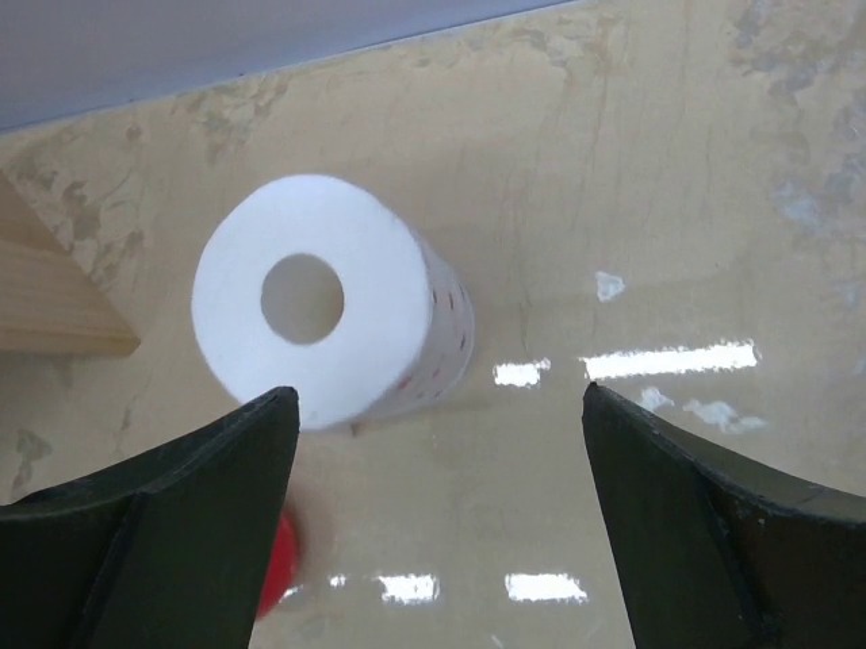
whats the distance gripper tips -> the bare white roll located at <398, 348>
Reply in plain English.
The Euclidean distance from the gripper fingertips to the bare white roll located at <398, 348> is 66 mm.
